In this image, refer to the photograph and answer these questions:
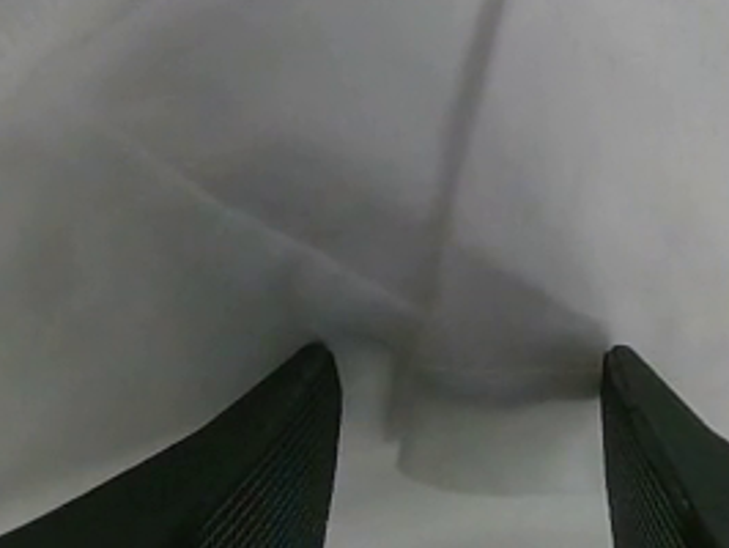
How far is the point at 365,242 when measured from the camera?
0.146m

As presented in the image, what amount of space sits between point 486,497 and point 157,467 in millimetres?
76

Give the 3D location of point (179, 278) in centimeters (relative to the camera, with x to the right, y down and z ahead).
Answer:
(-2.4, 0.0, 14.6)

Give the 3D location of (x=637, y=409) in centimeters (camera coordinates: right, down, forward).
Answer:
(3.1, 1.5, 11.8)

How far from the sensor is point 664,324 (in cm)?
15.8

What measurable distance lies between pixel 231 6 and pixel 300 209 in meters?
0.028

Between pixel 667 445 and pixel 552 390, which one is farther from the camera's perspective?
pixel 552 390

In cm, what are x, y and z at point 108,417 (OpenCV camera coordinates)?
(-3.5, 2.0, 15.5)

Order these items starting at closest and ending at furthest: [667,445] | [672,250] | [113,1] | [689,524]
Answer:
[689,524]
[667,445]
[113,1]
[672,250]

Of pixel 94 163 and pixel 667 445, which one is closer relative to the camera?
pixel 667 445

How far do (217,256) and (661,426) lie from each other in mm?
63

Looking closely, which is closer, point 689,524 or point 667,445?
point 689,524

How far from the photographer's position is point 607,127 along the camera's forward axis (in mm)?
142

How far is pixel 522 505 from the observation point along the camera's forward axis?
0.169 metres

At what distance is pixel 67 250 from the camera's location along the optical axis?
0.143m

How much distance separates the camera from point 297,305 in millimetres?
149

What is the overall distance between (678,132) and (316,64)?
51 millimetres

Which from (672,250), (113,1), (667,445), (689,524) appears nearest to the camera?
(689,524)

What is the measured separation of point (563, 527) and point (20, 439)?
0.083 m

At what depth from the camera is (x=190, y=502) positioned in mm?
95

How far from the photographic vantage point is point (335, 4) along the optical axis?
0.430 feet

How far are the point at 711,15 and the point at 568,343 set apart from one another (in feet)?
0.168

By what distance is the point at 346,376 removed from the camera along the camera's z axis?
0.155m
